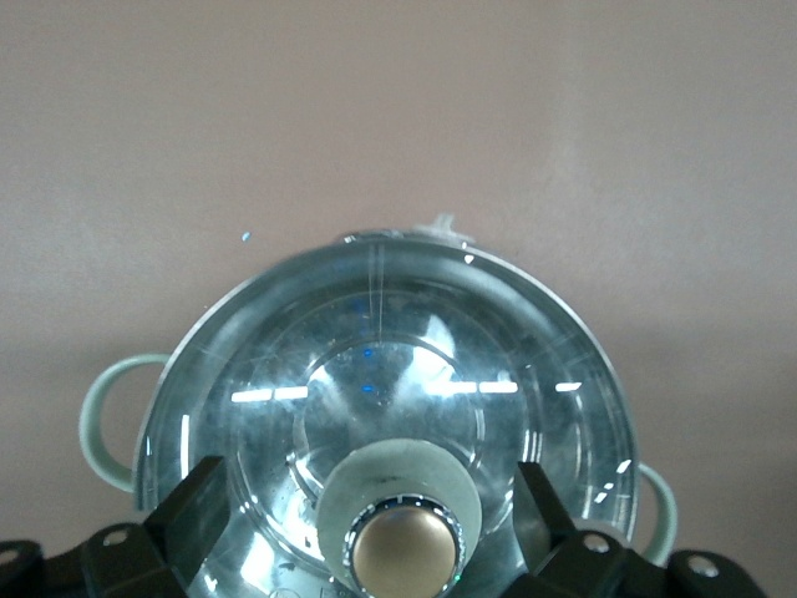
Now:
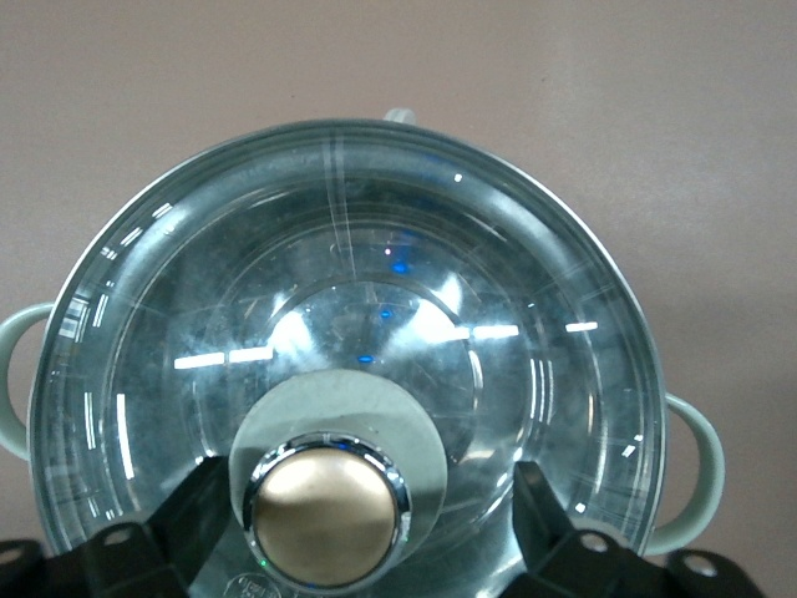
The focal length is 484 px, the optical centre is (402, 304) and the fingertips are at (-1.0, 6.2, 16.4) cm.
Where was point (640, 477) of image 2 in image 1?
[618, 515]
